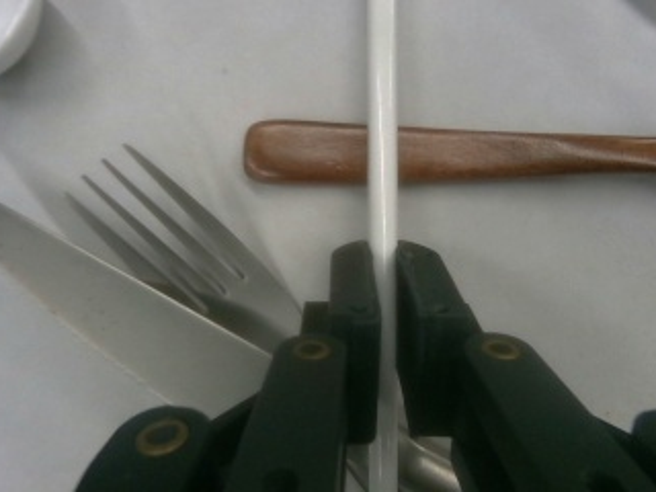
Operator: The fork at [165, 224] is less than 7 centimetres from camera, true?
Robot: Nope
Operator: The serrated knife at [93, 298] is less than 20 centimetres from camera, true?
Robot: Yep
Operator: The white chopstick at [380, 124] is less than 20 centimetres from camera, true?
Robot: Yep
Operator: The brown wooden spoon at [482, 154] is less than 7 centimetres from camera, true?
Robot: Nope
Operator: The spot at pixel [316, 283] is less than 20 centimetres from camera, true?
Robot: Yep
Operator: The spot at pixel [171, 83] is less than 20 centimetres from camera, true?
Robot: Yep
